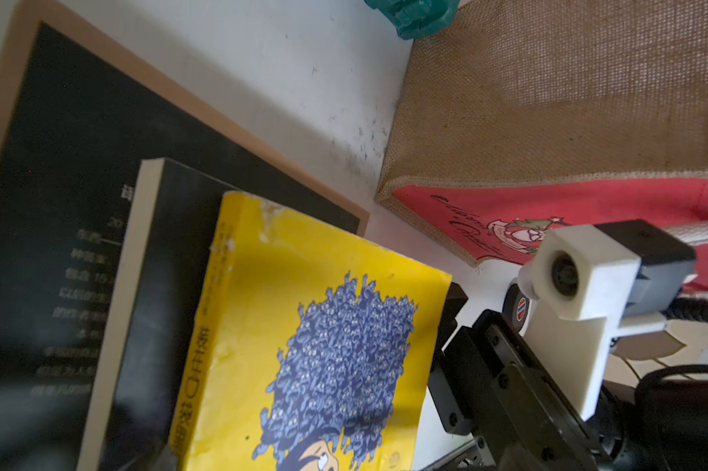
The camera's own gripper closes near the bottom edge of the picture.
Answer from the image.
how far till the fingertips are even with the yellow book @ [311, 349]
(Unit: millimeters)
~38 mm.
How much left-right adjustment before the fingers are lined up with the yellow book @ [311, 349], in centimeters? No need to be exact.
Left by 1 cm.
